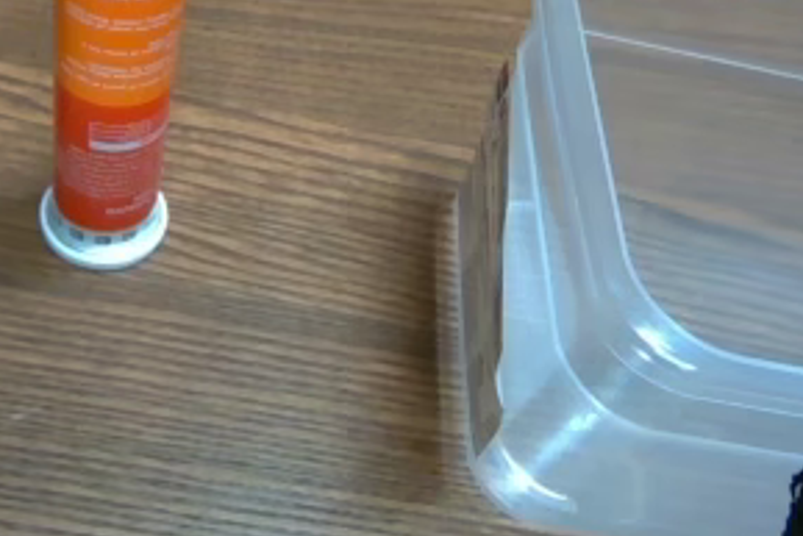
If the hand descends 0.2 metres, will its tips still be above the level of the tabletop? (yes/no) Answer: no
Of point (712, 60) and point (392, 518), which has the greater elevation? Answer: point (712, 60)
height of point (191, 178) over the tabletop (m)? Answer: 0.00 metres
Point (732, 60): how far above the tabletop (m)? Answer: 0.07 metres
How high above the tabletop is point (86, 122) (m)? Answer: 0.06 metres
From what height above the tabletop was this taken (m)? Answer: 0.21 metres
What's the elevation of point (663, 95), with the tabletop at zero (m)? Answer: 0.05 metres
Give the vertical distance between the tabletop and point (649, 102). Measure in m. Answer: 0.05 metres
